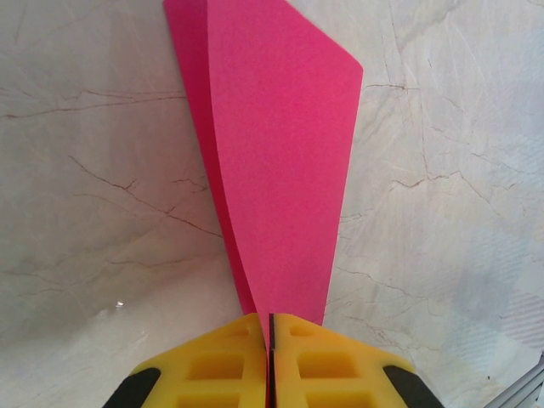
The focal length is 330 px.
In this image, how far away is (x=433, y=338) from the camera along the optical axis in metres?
0.245

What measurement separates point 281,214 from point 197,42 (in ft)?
0.217

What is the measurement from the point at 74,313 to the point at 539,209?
0.391 meters

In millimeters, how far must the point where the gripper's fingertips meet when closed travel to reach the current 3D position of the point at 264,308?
43

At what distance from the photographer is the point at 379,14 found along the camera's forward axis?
0.136 meters

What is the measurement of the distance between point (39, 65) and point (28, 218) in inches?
1.46

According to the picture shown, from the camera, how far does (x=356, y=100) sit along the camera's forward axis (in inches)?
5.49

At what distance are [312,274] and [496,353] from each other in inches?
12.92

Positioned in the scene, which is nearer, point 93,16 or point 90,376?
point 93,16

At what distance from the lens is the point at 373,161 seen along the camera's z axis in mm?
156

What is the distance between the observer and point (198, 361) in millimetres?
69

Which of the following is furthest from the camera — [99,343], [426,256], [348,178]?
[426,256]

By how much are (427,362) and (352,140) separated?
20.1 centimetres

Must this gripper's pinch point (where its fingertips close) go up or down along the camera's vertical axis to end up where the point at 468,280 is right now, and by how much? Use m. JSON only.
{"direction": "down", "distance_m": 0.023}

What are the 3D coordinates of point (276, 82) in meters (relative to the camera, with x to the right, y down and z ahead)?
(0.003, -0.042, 0.115)

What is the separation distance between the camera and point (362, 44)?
0.135 meters

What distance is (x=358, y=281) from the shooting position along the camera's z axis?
0.172m

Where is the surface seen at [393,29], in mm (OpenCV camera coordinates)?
(55, -76, 143)

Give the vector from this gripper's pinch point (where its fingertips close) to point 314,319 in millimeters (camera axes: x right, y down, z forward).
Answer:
(21, 19, 65)

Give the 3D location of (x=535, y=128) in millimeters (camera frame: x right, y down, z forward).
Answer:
(216, -61, 266)

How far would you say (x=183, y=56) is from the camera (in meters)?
0.095

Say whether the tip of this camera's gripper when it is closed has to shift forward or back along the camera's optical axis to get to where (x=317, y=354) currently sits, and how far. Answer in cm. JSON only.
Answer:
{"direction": "back", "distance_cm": 2.2}

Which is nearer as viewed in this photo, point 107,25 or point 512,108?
point 107,25

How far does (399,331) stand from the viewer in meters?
0.212

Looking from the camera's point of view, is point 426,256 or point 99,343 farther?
point 426,256

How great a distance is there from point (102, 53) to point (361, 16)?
9.9 cm

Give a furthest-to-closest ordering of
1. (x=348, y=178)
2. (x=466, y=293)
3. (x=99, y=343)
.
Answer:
(x=466, y=293)
(x=348, y=178)
(x=99, y=343)
